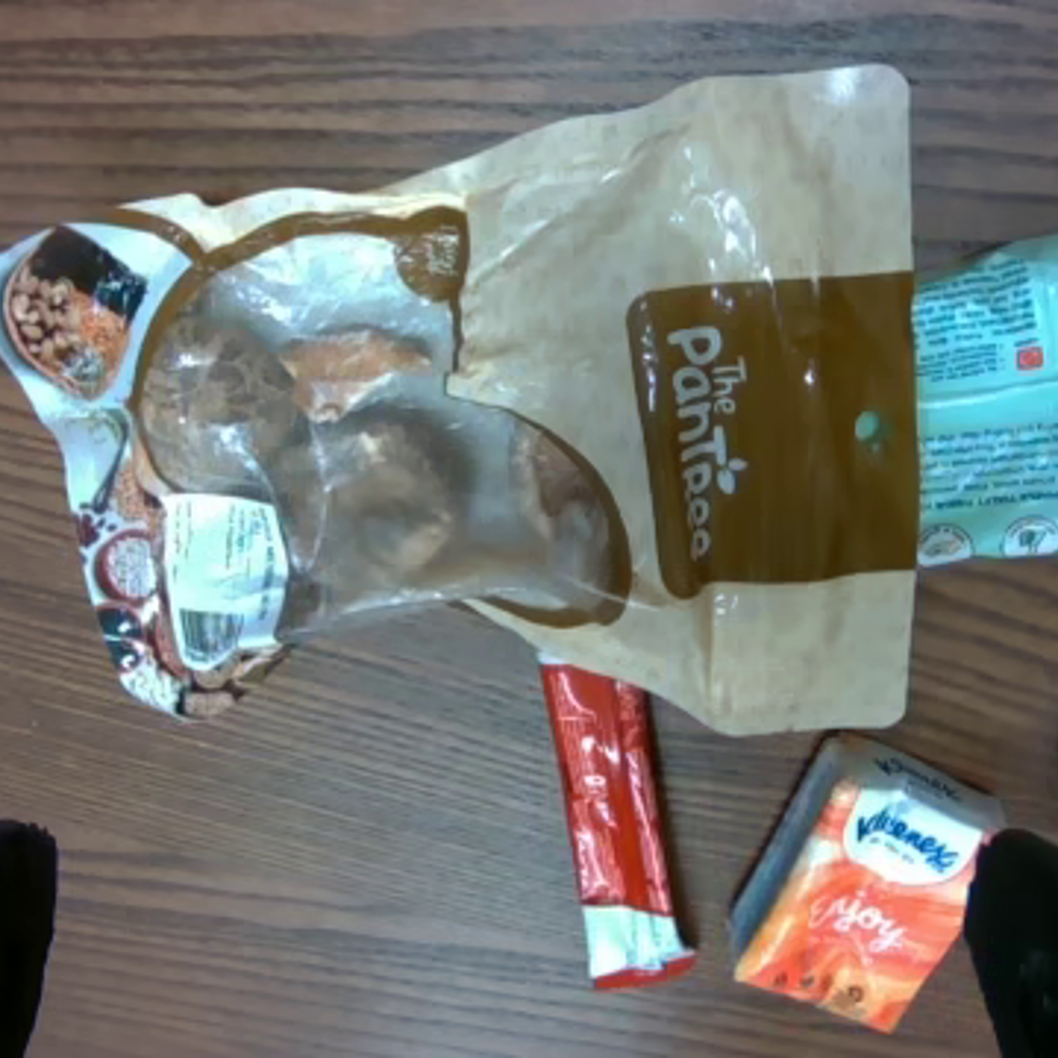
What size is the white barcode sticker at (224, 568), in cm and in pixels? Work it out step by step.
Actual span ≈ 4.3 cm
Edge pixels: (224, 498), (224, 659)
Span in pixels = 659 - 498 = 161 px
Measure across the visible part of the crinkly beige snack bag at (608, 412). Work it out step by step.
Actual span ≈ 21.5 cm
Edge pixels: (62, 449), (912, 393)
Span in pixels = √((912 - 62)² + (449 - 393)²) = 852 px
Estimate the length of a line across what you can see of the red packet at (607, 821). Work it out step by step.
Actual span ≈ 2.7 cm
Edge pixels: (570, 828), (657, 813)
Span in pixels = √((657 - 570)² + (828 - 813)²) = 88 px
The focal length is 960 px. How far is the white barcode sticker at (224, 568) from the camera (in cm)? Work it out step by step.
Distance = focal length · actual span / span in pixels = 960 · 4.3 / 161 = 25.6 cm
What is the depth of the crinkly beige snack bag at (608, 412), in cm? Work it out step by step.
Distance = focal length · actual span / span in pixels = 960 · 21.5 / 852 = 24.2 cm
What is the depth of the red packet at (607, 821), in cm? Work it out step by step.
Distance = focal length · actual span / span in pixels = 960 · 2.7 / 88 = 29.5 cm
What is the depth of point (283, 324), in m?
0.243
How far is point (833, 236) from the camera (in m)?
0.205
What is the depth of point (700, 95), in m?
0.204
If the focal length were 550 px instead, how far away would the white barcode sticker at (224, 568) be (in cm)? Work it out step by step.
Distance = focal length · actual span / span in pixels = 550 · 4.3 / 161 = 14.7 cm
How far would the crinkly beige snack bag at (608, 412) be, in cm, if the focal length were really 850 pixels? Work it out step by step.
Distance = focal length · actual span / span in pixels = 850 · 21.5 / 852 = 21.4 cm
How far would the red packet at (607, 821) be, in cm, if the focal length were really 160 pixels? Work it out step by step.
Distance = focal length · actual span / span in pixels = 160 · 2.7 / 88 = 4.9 cm
